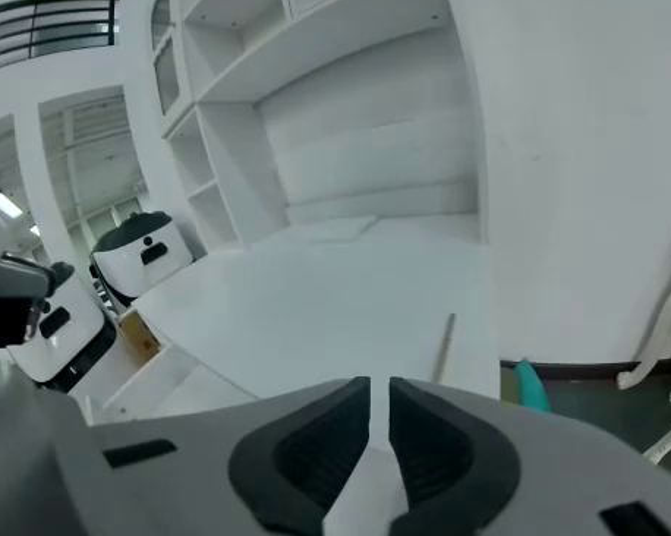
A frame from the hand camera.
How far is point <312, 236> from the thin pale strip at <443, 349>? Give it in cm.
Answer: The distance is about 52.3 cm.
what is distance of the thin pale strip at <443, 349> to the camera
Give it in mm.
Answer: I'd estimate 193 mm.
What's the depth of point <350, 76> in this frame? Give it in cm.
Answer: Maybe 52.2 cm.
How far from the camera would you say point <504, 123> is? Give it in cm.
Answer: Roughly 38.1 cm.
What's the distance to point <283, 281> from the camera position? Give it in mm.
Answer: I'd estimate 442 mm.
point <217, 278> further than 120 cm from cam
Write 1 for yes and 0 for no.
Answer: 0
